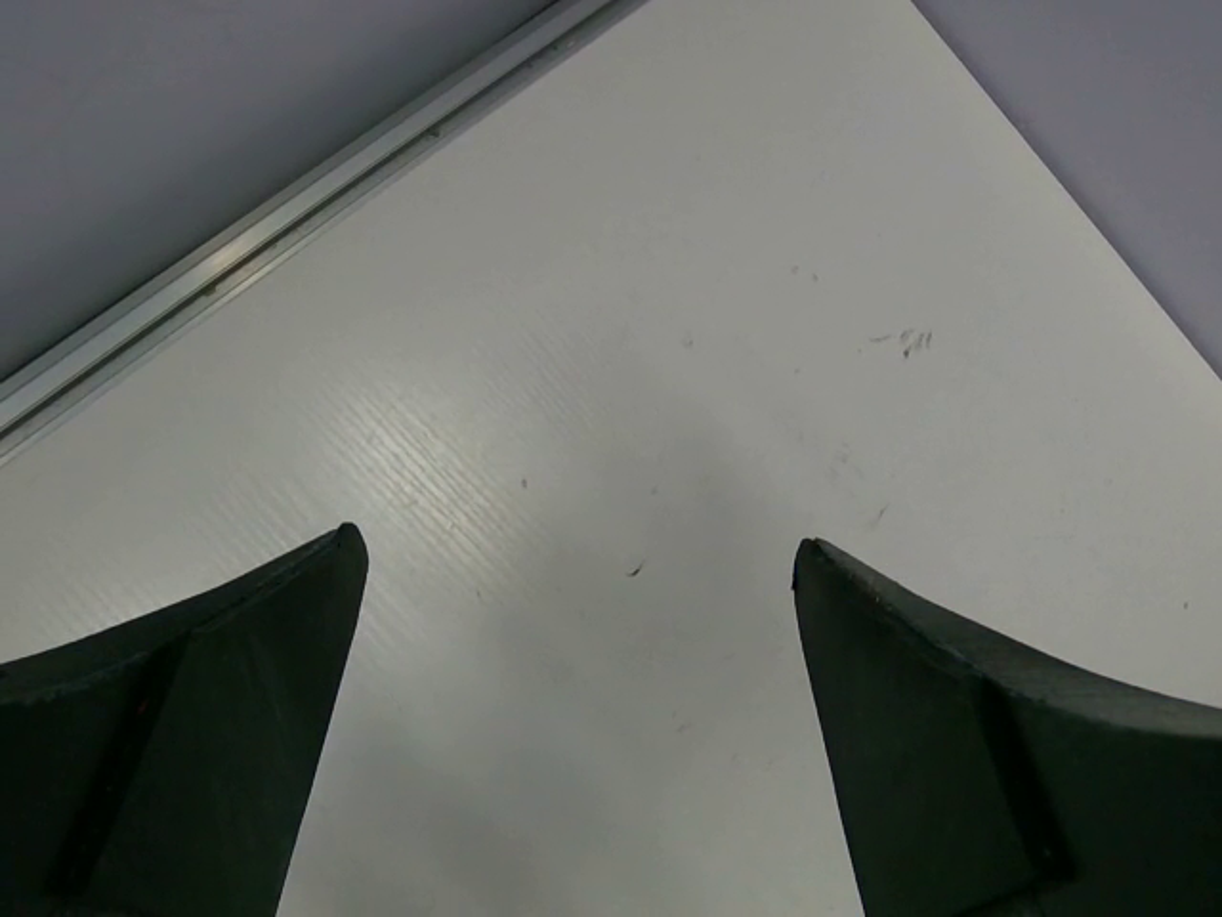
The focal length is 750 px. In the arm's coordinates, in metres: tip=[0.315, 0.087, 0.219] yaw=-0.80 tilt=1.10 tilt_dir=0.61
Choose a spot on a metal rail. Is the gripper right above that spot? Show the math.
Metal rail: at (287, 211)
Going straight down, the gripper lands at: (458, 585)
Error right in the picture ≈ -0.093 m
Error up in the picture ≈ 0.183 m
Picture right, in the arm's axes = (cos(yaw), sin(yaw)) = (cos(-0.80), sin(-0.80)) = (0.697, -0.717)
Picture up, in the arm's axes = (-sin(yaw), cos(yaw)) = (0.717, 0.697)
Move = error right · picture right + error up · picture up = -0.093 · (0.697, -0.717) + 0.183 · (0.717, 0.697) = (0.066, 0.194) m
New position = tip + move = (0.315, 0.087) + (0.066, 0.194) = (0.381, 0.281) m
Distance to move = √(0.066² + 0.194²) = 0.205 m
Lined up (within 0.02 m)? 0.205 ≥ 0.02, so no
